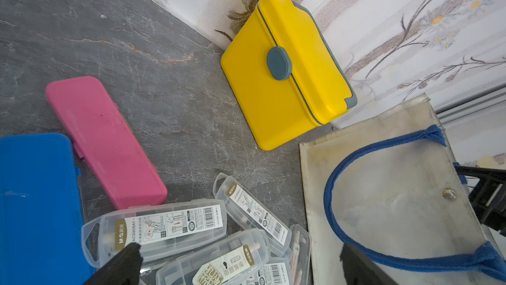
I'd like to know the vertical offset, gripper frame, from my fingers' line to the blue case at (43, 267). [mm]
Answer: 61 millimetres down
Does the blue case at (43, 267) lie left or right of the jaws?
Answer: Left
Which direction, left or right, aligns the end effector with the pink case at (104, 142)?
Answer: Left
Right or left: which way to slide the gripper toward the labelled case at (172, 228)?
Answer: Left
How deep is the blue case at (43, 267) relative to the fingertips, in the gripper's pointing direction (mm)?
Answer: Approximately 32 millimetres
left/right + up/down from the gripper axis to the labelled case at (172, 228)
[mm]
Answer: 67 millimetres left, 71 millimetres down
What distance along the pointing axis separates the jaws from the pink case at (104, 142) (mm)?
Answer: Approximately 121 millimetres
